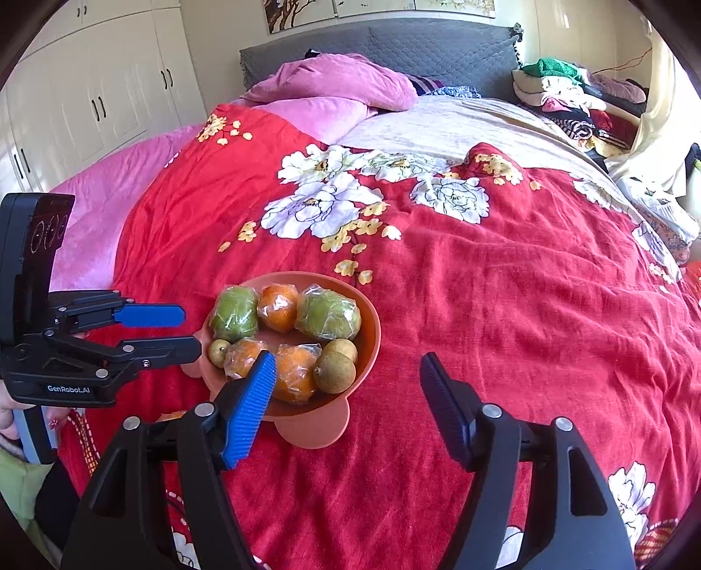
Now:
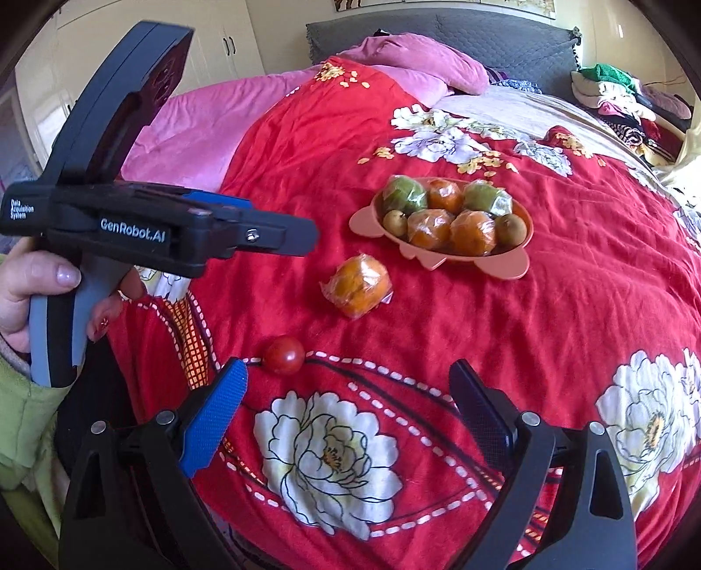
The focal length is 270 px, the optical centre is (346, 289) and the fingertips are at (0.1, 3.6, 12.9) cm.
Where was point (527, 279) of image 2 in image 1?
[346, 440]
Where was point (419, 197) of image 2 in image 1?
[242, 319]
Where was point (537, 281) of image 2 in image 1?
[359, 443]
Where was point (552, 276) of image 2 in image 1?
[385, 434]
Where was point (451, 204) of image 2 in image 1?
[282, 321]
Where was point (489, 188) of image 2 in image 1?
[322, 299]
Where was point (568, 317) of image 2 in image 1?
[391, 494]
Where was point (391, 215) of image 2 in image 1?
[212, 348]
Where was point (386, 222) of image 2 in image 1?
[209, 355]
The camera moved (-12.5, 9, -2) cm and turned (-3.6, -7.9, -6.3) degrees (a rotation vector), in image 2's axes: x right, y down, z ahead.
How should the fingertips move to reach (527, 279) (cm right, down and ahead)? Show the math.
Same point in image 1: (346, 440)
Lens distortion: too large to triangulate
Depth ≈ 16.9 cm
Right of the camera ≈ 13.6 cm
Down from the camera ≈ -0.8 cm
Offset = (right, down, depth) - fingertips = (13.6, -0.8, 16.9) - (0.1, 3.6, 12.9) = (13.5, -4.4, 4.0) cm
Between the fingers? no
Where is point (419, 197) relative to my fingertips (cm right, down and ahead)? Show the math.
Same point in image 1: (242, 319)
Lens distortion: too large to triangulate
Depth ≈ 23.4 cm
Right of the camera ≈ 6.8 cm
Down from the camera ≈ -8.6 cm
Offset = (right, down, depth) - fingertips = (6.8, -8.6, 23.4) - (0.1, 3.6, 12.9) = (6.7, -12.2, 10.5) cm
Between the fingers? no
